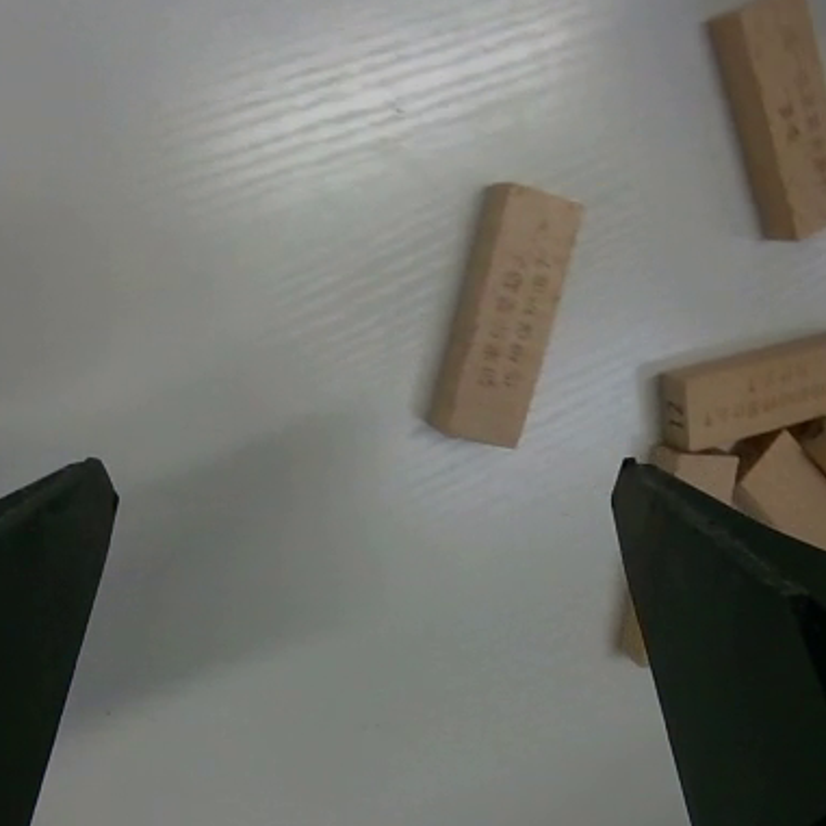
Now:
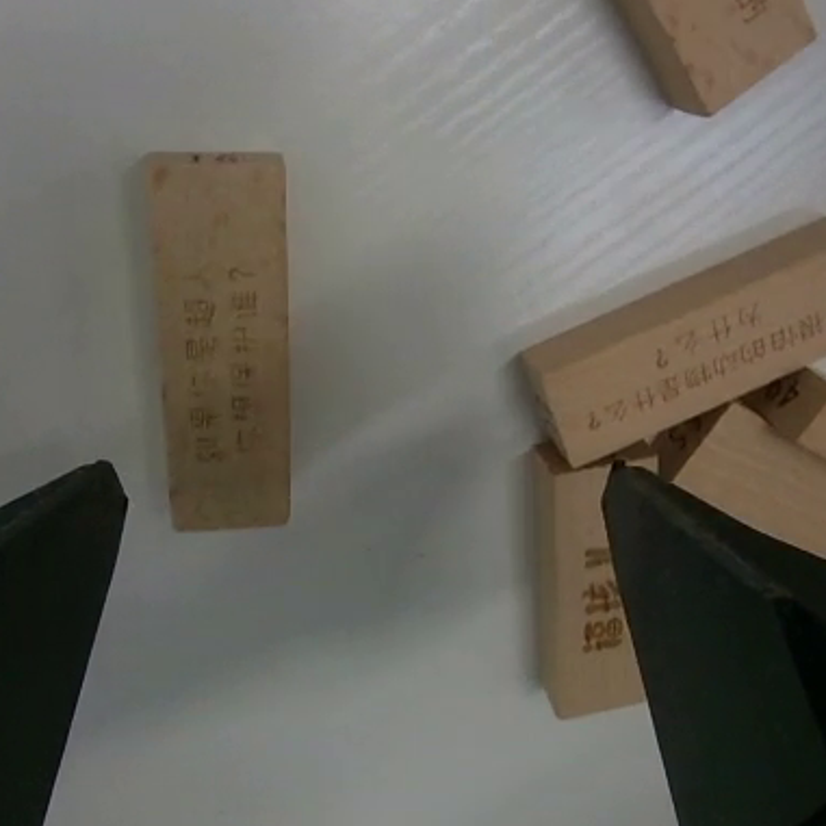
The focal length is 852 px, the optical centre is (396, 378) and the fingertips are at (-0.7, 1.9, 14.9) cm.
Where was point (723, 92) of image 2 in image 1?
[805, 228]
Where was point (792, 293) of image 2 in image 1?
out of view
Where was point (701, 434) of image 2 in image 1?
[763, 448]
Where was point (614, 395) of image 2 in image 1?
[722, 404]
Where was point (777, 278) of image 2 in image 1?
[821, 350]
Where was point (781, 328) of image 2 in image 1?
[818, 384]
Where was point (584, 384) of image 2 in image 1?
[706, 393]
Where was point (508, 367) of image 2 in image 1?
[653, 380]
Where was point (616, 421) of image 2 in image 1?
[721, 423]
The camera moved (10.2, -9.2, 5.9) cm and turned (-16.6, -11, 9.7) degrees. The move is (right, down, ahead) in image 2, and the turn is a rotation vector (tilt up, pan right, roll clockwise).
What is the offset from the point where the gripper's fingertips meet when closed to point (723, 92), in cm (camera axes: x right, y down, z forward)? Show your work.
Match in image 1: (805, 228)
Lens distortion: small
With the camera's turn undone = (805, 228) rotated by (16.6, 11, -9.7) degrees = (1035, -193)
Disparity in x = 1035 − 723 = 312 px
Pixels from centre = 1035 − 396 = 639 px
Depth = (focal length × move right − pixels from centre × move ahead) / disparity = (852 × 10.2 − 639 × 5.9) / 312 = (8690.4 − 3770.1) / 312 = 4920.3 / 312 = 15.8 cm
Right of the camera = (x − centre x) × depth / focal length = (723 − 396) × 15.8 / 852 = 6.1 cm
Down from the camera = (y − centre y) × depth / focal length = (92 − 378) × 15.8 / 852 = -5.3 cm
From the fingertips = (right, down, depth) − fingertips = (6.1, -5.3, 15.8) − (-0.7, 1.9, 14.9) = (6.8, -7.2, 0.9) cm
Would the fingertips close on that exact spot? no
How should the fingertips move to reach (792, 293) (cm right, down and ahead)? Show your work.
Match in image 1: out of view, so can't triangulate
Depth by eye ≈ 17.5 cm
Right of the camera = (x − centre x) × depth / focal length = (792 − 396) × 17.5 / 852 = 8.1 cm
Down from the camera = (y − centre y) × depth / focal length = (293 − 378) × 17.5 / 852 = -1.7 cm
From the fingertips = (right, down, depth) − fingertips = (8.1, -1.7, 17.5) − (-0.7, 1.9, 14.9) = (8.8, -3.6, 2.6) cm
Would the fingertips close on that exact spot? no
